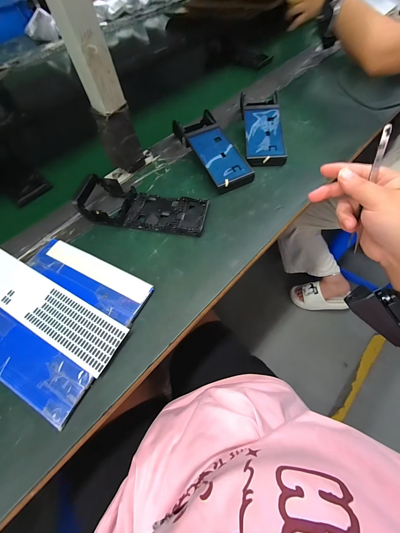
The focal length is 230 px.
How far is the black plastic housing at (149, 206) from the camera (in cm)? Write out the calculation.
Endpoints: (75, 194), (204, 223)
Actual size ~ 22.5 cm
Size in pixels = sqrt((204 - 75)**2 + (223 - 194)**2) = 132 px
Depth = focal length * actual size / size in pixels = 230 * 22.5 / 132 = 39.2 cm
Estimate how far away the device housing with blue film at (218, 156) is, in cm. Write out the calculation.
Endpoints: (173, 120), (226, 192)
Actual size ~ 17.9 cm
Size in pixels = sqrt((226 - 173)**2 + (192 - 120)**2) = 89 px
Depth = focal length * actual size / size in pixels = 230 * 17.9 / 89 = 46.3 cm
